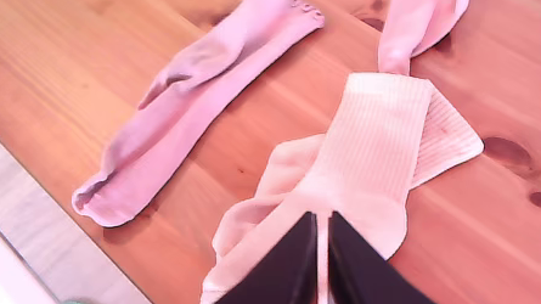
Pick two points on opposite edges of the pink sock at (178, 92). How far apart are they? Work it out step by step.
Physical span ≈ 5.7 cm
Opposite edges: (159, 74), (210, 123)
Apparent span = √((210 - 159)² + (123 - 74)²) = 71 px
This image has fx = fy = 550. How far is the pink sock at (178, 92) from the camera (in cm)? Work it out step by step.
Distance = focal length × physical span / apparent span = 550 × 5.7 / 71 = 44.2 cm
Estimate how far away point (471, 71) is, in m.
0.44
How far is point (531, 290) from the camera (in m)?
0.34
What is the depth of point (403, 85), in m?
0.40
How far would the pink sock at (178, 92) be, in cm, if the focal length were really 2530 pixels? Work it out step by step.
Distance = focal length × physical span / apparent span = 2530 × 5.7 / 71 = 203.1 cm
